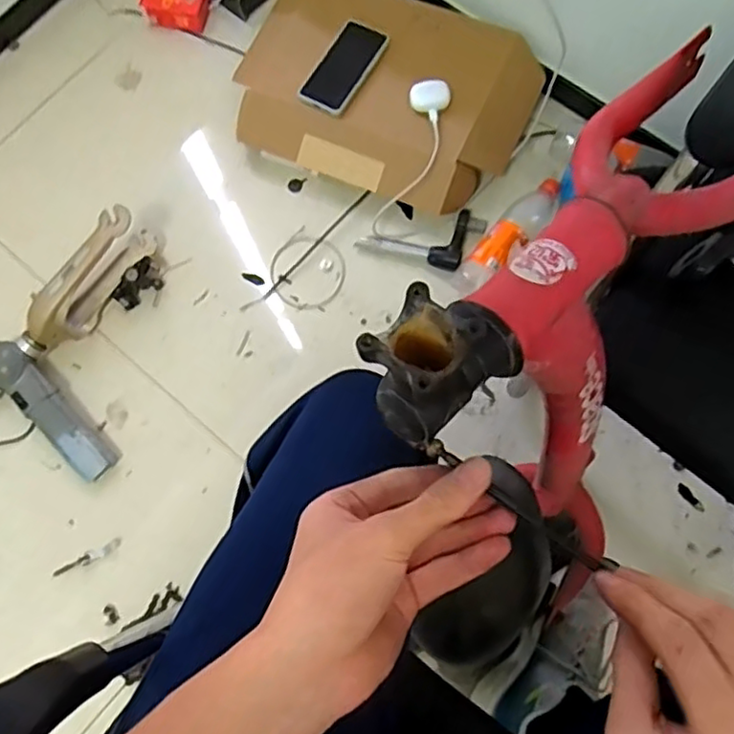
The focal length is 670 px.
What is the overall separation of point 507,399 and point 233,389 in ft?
1.363

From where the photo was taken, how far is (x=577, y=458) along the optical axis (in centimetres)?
59.5

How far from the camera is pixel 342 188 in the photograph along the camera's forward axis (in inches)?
42.94

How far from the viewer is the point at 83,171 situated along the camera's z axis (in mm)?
1104

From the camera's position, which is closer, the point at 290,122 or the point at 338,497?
the point at 338,497

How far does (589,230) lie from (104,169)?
0.948m

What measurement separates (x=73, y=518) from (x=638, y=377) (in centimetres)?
80.8

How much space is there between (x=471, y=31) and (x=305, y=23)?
0.861 feet

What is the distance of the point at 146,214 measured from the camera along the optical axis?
1.095 meters

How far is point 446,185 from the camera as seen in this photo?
1.018 metres

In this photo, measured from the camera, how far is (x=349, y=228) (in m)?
1.074

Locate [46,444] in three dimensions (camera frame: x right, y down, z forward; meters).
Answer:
(-0.486, 0.118, 1.005)

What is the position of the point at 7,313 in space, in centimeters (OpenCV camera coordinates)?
(-55.6, -8.2, 103.1)

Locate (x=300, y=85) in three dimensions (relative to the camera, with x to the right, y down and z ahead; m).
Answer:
(-0.103, -0.439, 1.057)

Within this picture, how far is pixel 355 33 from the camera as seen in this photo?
1.066 metres

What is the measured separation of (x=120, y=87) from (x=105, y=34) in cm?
12.2

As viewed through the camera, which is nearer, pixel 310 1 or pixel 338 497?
pixel 338 497

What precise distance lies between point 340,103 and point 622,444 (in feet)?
2.189

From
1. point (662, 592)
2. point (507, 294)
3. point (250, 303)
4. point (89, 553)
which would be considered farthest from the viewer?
point (250, 303)

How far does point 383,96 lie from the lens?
40.49 inches

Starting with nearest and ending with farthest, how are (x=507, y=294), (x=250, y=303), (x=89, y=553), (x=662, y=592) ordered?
(x=662, y=592), (x=507, y=294), (x=89, y=553), (x=250, y=303)

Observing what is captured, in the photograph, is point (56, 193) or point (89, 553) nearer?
point (89, 553)

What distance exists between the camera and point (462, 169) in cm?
104.8
